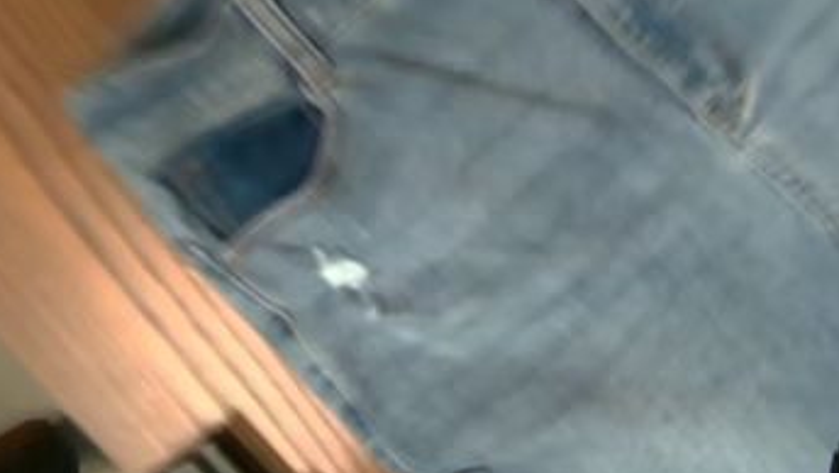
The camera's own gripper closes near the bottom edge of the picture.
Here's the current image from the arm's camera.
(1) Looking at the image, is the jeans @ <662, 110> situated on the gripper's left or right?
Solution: right
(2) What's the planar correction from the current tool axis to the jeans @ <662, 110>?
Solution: 9.0 centimetres to the right, 5.0 centimetres down
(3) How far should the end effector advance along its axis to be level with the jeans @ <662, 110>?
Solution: 25.4 centimetres
